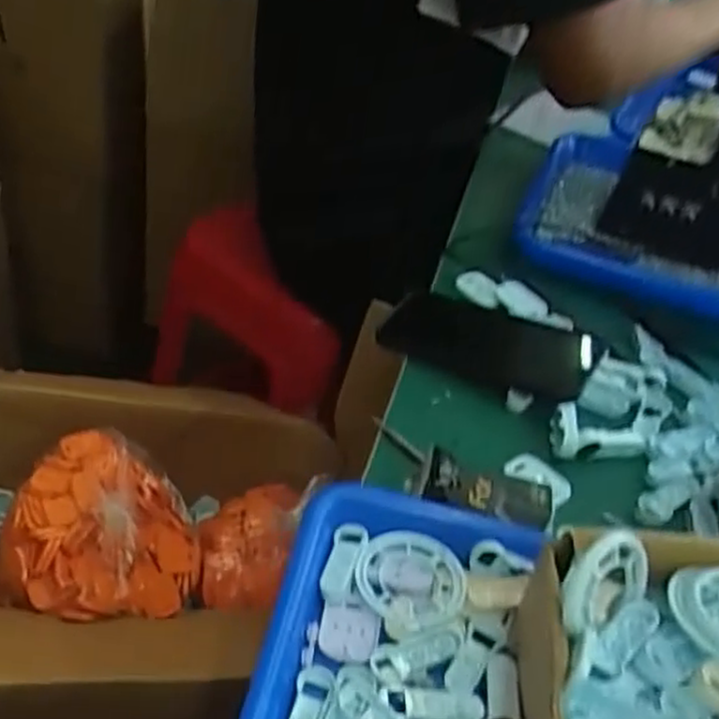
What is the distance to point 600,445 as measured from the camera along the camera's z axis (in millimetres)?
513

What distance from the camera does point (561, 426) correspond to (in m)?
0.527

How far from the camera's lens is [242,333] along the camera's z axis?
1.052m

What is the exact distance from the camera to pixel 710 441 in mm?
536

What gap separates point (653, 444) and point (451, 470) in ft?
0.513

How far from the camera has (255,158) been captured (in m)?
1.712

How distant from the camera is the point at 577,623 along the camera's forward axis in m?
0.328

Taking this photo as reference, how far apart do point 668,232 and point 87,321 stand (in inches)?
44.61

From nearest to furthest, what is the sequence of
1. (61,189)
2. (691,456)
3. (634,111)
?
1. (691,456)
2. (634,111)
3. (61,189)

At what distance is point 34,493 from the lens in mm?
658

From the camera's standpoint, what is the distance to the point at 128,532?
0.653 m

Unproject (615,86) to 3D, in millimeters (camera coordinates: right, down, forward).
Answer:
(201, -218, 752)

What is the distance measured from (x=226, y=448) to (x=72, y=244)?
0.757 m

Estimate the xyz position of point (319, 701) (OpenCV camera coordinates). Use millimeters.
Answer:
(-20, 167, 344)

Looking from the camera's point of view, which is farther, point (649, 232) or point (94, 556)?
point (649, 232)

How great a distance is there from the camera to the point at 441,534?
0.425 metres

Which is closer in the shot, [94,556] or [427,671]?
[427,671]

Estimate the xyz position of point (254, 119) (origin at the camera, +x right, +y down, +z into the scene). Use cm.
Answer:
(-23.0, -46.2, 160.3)

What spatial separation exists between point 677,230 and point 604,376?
0.670ft

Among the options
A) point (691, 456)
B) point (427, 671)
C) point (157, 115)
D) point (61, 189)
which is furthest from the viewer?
point (157, 115)

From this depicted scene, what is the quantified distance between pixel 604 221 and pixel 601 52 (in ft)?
0.423

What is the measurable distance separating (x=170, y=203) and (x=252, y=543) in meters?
1.259

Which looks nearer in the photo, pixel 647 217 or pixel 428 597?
pixel 428 597
